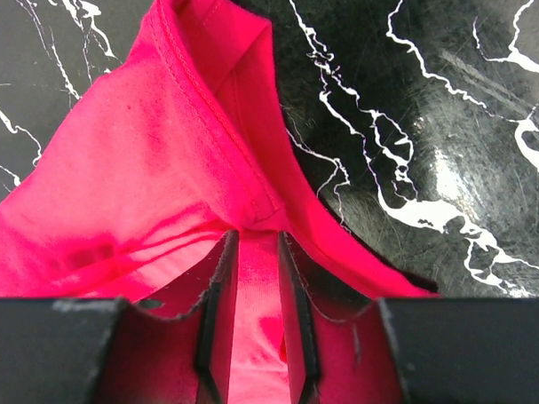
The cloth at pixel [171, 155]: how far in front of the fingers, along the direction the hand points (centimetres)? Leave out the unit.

3.5

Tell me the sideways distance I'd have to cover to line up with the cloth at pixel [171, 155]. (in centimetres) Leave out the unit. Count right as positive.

-3.9

